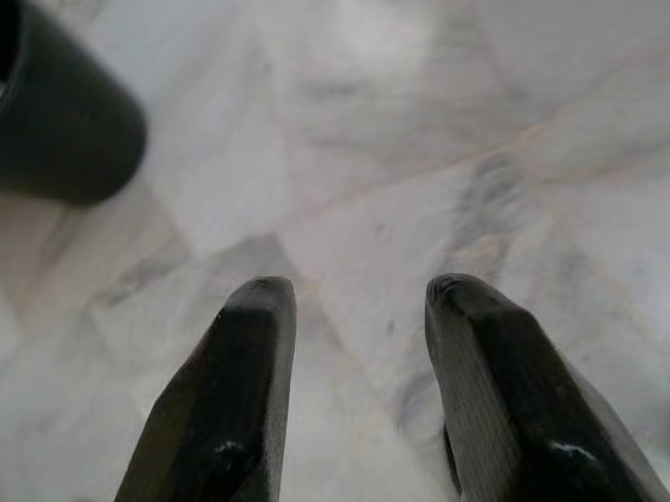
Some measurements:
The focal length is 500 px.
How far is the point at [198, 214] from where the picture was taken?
79 cm
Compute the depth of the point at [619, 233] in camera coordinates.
61 cm
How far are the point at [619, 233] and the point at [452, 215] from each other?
20 cm
